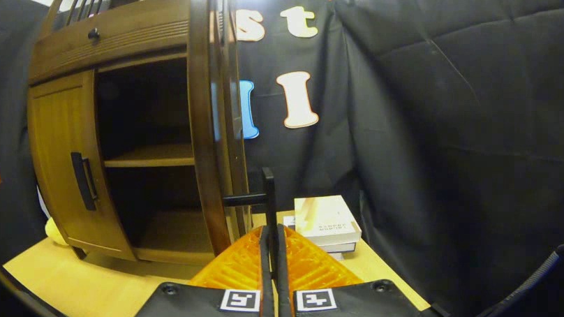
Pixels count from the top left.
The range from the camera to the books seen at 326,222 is 618mm.
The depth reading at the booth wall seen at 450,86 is 467mm.
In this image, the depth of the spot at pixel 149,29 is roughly 304mm.
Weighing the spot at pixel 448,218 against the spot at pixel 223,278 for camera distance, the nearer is the spot at pixel 223,278.
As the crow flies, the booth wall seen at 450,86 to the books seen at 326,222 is 564mm.
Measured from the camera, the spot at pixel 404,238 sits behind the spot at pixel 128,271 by 327mm.
